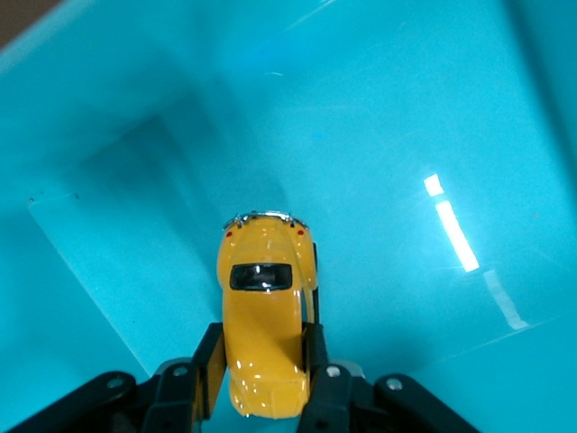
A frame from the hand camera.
Tell me the distance from the camera to pixel 459,50. Round it. Reply in plain English.
The camera is 18 centimeters from pixel 459,50.
What depth would a depth sensor at the camera report for pixel 451,153? Round it. Reply in plain English.
Close to 19 centimeters.
Roughly how far is pixel 82,226 from pixel 190,76 in the actual scene? Round it. Reply in plain English.
Approximately 12 centimeters.
how far is it pixel 316,228 to pixel 464,299
Round it. Reply in plain English.
About 10 centimeters.
How far off is pixel 316,228 from whoever took this picture? Round it. Reply in plain English.
Depth: 21 centimeters.
